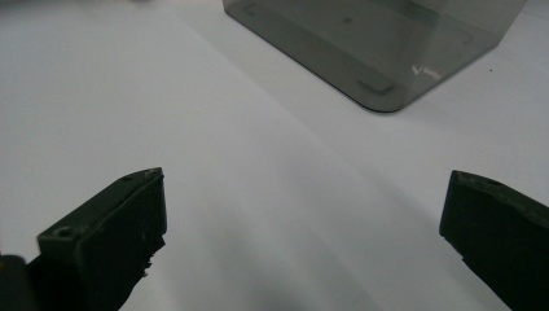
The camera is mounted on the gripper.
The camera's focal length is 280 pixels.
Question: how far away is point <329, 14> from the camera in this shot
(in millimetres) Answer in a sentence.
Answer: That's 287 mm.

Question: Point <279, 101> is less than 100 mm from camera, true? Return a boolean.
Answer: False

Question: How much further from the camera does point <78, 62> appear to be than point <389, 147>? (in millimetres) Tell me briefly.
Answer: Estimated 79 mm.

Question: Please compute the straight-line distance between point <290, 242> and point <425, 241>. (in millimetres) Tell me briefly.
Answer: Straight line: 68 mm.

Question: which one closer to camera, point <425, 241> or point <118, 31>? Answer in a sentence.
Answer: Point <425, 241> is in front.

Question: what is distance of point <290, 242> to the camera
(in millimetres) Tell me briefly.
Answer: Maybe 144 mm.

Question: Please give distance of point <389, 147> from point <279, 101>. (in millimetres) Answer in a sentence.
Answer: It's about 84 mm.

